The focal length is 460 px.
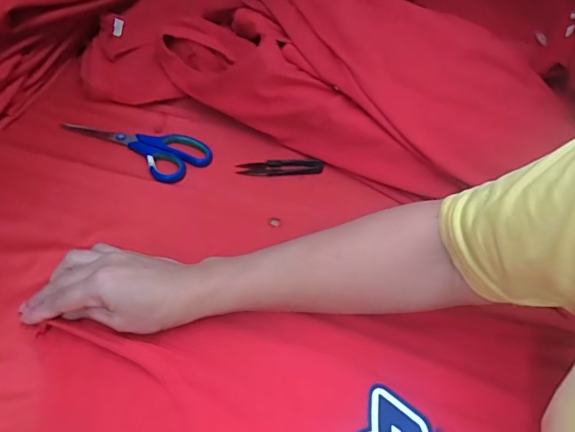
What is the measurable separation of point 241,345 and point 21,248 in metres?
0.237

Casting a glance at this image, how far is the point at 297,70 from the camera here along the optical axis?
0.564 metres

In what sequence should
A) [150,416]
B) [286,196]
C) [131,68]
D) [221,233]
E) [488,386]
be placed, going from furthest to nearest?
[131,68], [286,196], [221,233], [488,386], [150,416]

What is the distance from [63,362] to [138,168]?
0.757 ft

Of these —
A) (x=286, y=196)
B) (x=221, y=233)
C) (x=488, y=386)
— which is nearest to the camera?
(x=488, y=386)

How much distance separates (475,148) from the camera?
49.8cm

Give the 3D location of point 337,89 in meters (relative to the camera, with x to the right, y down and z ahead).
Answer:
(0.060, -0.150, 0.546)

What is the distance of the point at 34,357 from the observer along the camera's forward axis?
0.367 m

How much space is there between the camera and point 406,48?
1.789 ft

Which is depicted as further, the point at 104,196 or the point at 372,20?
the point at 372,20

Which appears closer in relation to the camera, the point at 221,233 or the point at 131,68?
the point at 221,233

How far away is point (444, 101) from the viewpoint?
516 millimetres

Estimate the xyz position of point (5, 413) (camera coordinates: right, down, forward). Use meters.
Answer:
(-0.209, 0.147, 0.342)

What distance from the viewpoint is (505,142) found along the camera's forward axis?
498 mm

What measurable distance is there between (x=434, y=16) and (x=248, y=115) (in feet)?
0.855

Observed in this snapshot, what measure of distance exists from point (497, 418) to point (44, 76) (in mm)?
627

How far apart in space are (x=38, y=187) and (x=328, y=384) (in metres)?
0.367

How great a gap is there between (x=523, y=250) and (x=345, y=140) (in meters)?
0.298

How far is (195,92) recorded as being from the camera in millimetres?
581

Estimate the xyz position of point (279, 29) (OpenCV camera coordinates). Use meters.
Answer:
(-0.010, -0.237, 0.584)

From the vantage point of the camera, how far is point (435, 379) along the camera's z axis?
38.4 centimetres

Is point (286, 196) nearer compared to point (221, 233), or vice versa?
point (221, 233)

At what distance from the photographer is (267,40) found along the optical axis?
571 millimetres
